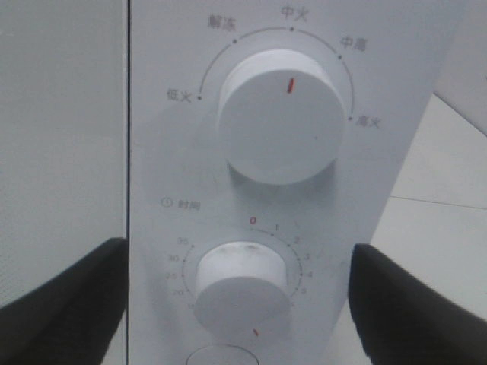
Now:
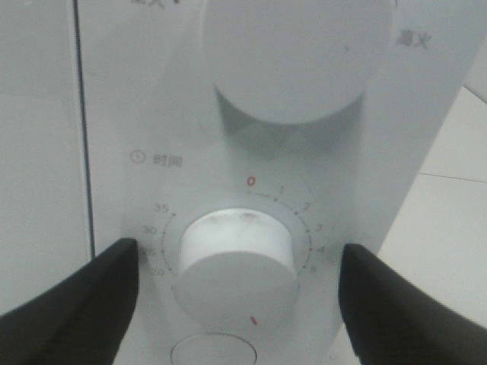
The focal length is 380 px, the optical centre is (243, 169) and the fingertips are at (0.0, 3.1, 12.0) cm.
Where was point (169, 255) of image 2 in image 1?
[187, 279]
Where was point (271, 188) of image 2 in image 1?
[268, 226]
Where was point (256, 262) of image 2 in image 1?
[256, 285]
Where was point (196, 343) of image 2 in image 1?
[208, 353]
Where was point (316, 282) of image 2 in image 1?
[306, 300]
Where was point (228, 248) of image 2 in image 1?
[235, 274]
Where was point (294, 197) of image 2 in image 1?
[287, 233]
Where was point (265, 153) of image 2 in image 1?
[264, 199]
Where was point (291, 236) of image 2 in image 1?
[284, 263]
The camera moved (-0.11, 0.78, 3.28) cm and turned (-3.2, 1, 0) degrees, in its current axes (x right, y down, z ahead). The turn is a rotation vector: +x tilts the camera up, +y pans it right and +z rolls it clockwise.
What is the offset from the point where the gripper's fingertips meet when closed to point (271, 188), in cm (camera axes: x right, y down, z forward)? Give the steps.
Same point in image 1: (268, 226)
Lens distortion: small
With the camera's turn undone = (268, 226) rotated by (3.2, -1, 0) degrees = (261, 204)
Parallax in y = 204 - 188 = 16 px
Pixels from centre = 204 - 169 = 35 px
Depth = (focal length * move down - pixels from centre * move ahead) / parallax = (380 * 0.78 - 35 * 3.28) / 16 = (296.4 - 114.8) / 16 = 181.6 / 16 = 11.3 cm
Right of the camera = (x - centre x) * depth / focal length = (271 - 243) * 11.3 / 380 = 0.8 cm
Down from the camera = (y - centre y) * depth / focal length = (188 - 169) * 11.3 / 380 = 0.6 cm
Offset = (right, down, depth) - fingertips = (0.8, 0.6, 11.3) - (0.0, 3.1, 12.0) = (0.8, -2.5, -0.7) cm
Between the fingers? no
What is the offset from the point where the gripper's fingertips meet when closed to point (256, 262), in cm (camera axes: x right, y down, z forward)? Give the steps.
Same point in image 1: (256, 285)
Lens distortion: small
With the camera's turn undone = (256, 285) rotated by (3.2, -1, 0) degrees = (249, 262)
Parallax in x = 249 - 256 = -7 px, too small to triangulate
Depth: about 10.4 cm
Right of the camera = (x - centre x) * depth / focal length = (256 - 243) * 10.4 / 380 = 0.4 cm
Down from the camera = (y - centre y) * depth / focal length = (262 - 169) * 10.4 / 380 = 2.5 cm
Offset = (right, down, depth) - fingertips = (0.4, 2.5, 10.4) - (0.0, 3.1, 12.0) = (0.4, -0.6, -1.6) cm
Between the fingers? maybe
